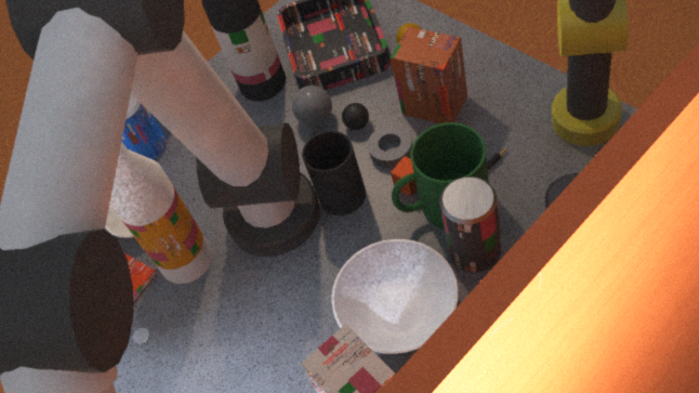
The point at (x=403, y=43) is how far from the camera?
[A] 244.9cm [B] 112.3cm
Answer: B
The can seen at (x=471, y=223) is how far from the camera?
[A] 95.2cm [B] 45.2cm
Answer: A
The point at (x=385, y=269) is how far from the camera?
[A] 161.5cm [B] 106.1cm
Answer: B
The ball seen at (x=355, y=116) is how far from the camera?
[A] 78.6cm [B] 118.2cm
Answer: B
